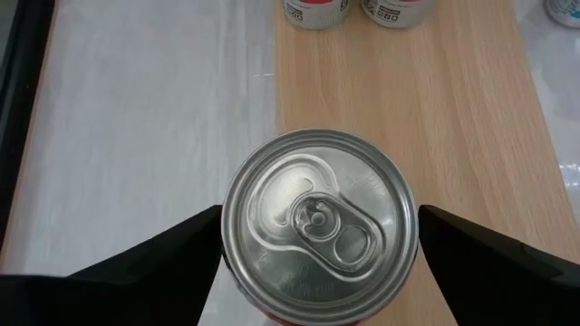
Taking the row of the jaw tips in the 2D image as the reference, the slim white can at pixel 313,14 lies above it.
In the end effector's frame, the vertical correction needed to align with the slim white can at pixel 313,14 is 9 cm up.
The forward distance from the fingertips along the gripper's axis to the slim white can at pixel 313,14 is 15 cm.
